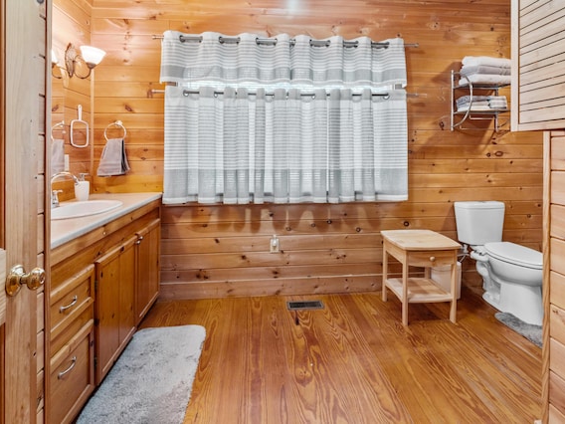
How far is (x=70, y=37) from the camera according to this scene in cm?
232

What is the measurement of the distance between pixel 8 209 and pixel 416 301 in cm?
235

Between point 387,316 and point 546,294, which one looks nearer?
point 546,294

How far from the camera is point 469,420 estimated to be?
4.85 feet

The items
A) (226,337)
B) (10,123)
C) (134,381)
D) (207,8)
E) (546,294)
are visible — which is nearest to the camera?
(10,123)

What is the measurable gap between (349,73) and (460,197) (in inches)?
58.4

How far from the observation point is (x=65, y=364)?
1.31 meters

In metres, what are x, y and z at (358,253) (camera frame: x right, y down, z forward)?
(0.68, 0.37, 2.95)

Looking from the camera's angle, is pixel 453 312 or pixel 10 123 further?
pixel 453 312

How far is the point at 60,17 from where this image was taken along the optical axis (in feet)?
7.17

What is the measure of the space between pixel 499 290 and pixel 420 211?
2.84ft

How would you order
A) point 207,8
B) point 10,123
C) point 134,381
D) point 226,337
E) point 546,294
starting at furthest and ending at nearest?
point 207,8
point 226,337
point 134,381
point 546,294
point 10,123

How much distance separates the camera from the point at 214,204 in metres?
2.78

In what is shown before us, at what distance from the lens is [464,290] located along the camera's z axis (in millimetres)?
3001

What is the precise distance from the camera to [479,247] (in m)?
2.77

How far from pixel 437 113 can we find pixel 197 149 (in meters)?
2.10

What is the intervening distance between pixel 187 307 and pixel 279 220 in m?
1.03

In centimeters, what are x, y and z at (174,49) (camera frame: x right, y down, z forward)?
(-83, -126, 257)

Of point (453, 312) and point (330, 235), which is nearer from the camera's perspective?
point (453, 312)

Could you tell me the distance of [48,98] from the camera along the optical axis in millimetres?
867

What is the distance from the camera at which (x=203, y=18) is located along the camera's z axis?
2.72 meters

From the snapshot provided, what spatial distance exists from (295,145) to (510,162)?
2.01m

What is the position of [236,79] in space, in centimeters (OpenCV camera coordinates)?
(-37, -105, 265)
